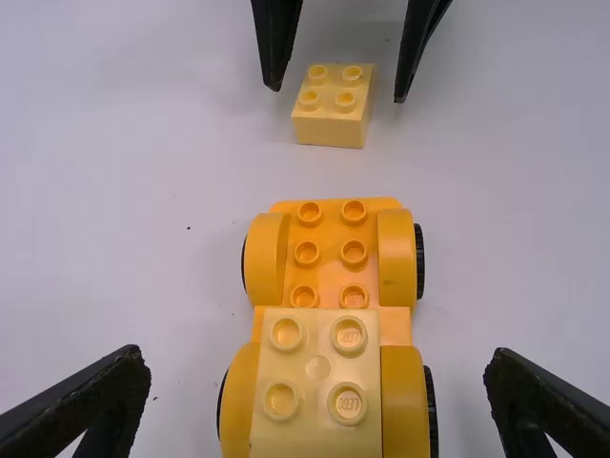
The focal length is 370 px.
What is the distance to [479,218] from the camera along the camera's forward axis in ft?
0.494

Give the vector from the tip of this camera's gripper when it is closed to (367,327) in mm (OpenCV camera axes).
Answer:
(14, -9, 4)

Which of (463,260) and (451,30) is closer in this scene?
(463,260)

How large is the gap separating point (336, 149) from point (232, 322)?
0.093m

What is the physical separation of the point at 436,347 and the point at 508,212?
6.4 cm

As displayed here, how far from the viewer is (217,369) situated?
0.138m

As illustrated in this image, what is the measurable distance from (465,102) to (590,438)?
15.7cm

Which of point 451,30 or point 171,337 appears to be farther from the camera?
point 451,30

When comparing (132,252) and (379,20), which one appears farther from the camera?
(379,20)

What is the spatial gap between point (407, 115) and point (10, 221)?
21.0 centimetres

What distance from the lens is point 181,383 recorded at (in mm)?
138

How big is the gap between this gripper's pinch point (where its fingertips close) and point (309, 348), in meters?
0.005

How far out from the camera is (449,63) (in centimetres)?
19.4

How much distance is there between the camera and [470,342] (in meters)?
0.129

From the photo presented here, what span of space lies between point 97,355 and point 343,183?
125mm

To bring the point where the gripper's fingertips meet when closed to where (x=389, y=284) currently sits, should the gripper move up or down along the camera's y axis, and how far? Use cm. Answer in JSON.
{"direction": "up", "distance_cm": 1.8}

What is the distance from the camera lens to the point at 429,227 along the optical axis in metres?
0.152

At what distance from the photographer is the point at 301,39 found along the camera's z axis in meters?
0.223

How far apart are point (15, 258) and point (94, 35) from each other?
17.6 cm

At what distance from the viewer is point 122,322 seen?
154 millimetres

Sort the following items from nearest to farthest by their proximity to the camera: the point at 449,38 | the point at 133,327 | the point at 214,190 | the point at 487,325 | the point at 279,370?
the point at 279,370, the point at 487,325, the point at 133,327, the point at 214,190, the point at 449,38

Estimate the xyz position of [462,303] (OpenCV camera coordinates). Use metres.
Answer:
(0.055, 0.026, 0.136)

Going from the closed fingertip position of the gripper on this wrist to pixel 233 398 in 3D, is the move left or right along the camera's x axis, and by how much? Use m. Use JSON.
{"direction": "left", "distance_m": 0.022}

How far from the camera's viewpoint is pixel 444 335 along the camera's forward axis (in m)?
0.132

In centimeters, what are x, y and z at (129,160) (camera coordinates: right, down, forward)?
(-9.9, -3.9, 19.8)

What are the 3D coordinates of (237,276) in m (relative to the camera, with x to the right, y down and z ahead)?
(-0.031, 0.018, 0.155)

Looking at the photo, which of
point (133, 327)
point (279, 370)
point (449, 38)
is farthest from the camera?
point (449, 38)
